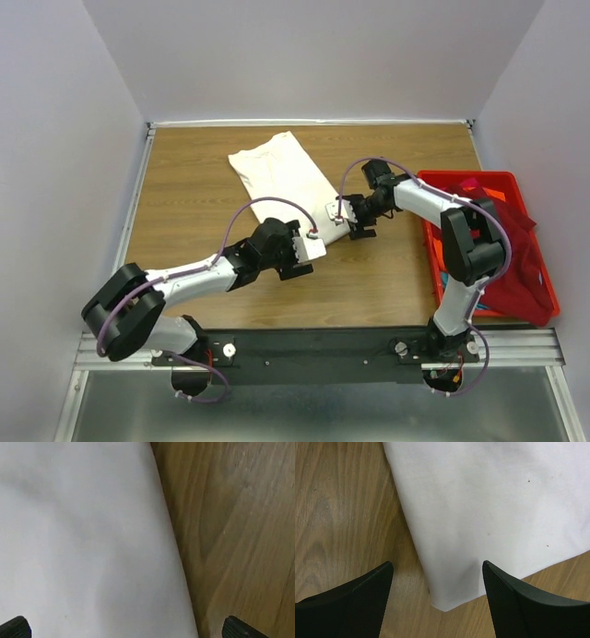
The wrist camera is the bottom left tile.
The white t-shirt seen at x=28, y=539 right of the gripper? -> nope
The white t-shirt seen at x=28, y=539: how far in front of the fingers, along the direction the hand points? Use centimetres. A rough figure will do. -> approximately 8 centimetres
